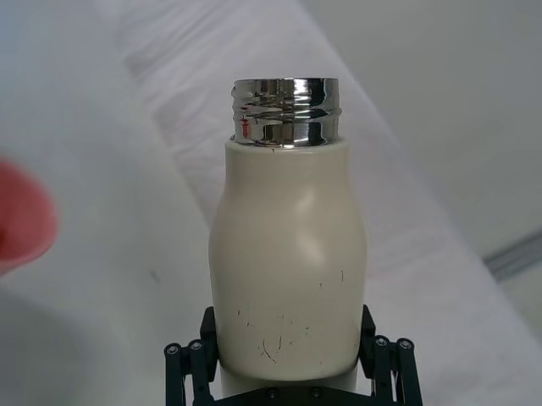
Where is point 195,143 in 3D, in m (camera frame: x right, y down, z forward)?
(-0.144, -0.119, 0.609)

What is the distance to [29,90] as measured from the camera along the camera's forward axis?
1.156ft

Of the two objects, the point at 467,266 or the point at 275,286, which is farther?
the point at 467,266

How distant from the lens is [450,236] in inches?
18.31

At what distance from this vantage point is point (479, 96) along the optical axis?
0.681 meters

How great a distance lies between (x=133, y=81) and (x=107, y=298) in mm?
431

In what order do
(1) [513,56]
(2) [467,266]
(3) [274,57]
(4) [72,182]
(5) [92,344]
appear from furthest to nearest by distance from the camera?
(1) [513,56] > (3) [274,57] > (2) [467,266] > (4) [72,182] > (5) [92,344]

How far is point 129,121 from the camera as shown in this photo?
0.495m

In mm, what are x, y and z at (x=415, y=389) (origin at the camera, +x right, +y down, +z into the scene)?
(59, 75, 137)

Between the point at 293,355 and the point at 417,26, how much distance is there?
2.647 feet

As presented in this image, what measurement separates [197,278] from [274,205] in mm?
324

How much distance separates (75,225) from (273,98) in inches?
10.58

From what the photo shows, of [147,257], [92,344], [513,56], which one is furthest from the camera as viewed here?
[513,56]

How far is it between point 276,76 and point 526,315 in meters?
0.641

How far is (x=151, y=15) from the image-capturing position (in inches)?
25.54

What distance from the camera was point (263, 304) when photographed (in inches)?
5.11

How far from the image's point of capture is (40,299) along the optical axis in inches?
9.54

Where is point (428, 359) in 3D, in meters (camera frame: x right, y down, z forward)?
(0.219, 0.216, 0.470)

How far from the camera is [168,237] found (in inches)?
16.32

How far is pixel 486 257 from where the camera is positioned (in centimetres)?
64.5

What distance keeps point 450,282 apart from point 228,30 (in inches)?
21.81

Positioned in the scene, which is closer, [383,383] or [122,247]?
[383,383]

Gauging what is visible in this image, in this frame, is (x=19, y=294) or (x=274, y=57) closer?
(x=19, y=294)
